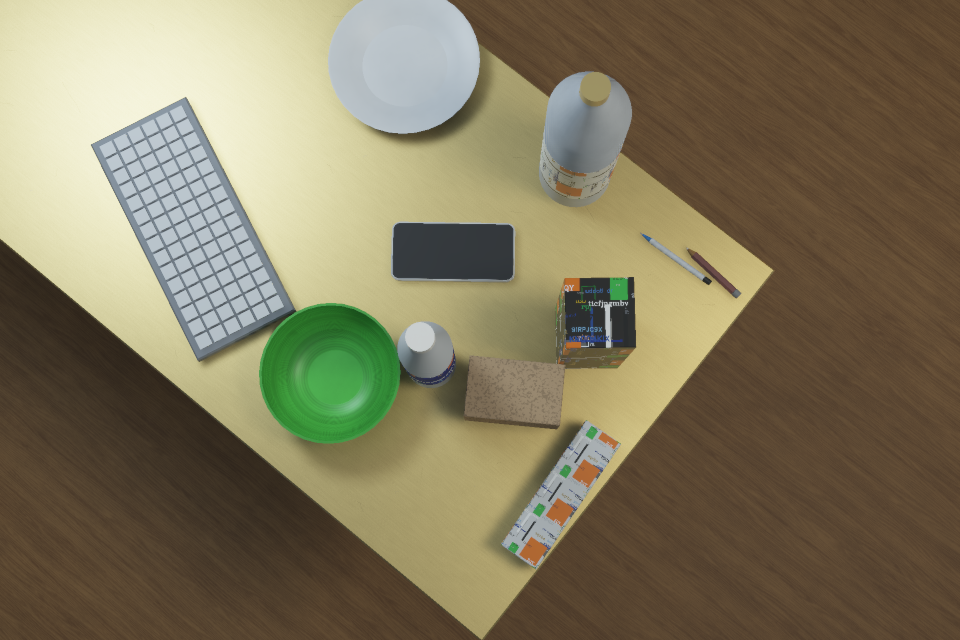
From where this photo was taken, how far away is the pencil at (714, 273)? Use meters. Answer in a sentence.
The distance from the camera to the pencil at (714, 273) is 1.48m.

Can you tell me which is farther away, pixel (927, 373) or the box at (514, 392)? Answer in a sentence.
Seen from the camera, of pixel (927, 373) and the box at (514, 392) the further one is pixel (927, 373).

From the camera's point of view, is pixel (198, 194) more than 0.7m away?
Yes.

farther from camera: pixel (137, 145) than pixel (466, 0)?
No.

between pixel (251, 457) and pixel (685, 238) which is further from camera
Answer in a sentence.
Of pixel (251, 457) and pixel (685, 238), the camera is farther from pixel (251, 457).

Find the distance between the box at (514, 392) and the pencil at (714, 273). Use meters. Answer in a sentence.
distance from the box at (514, 392) to the pencil at (714, 273) is roughly 0.29m

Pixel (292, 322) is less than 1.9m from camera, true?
Yes.

